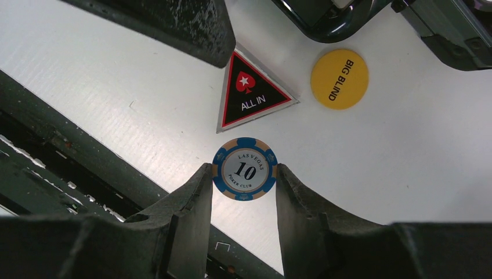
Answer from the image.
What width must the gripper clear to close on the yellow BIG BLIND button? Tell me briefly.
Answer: 0.047 m or so.
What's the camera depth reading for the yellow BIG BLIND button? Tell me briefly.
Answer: Estimated at 0.200 m.
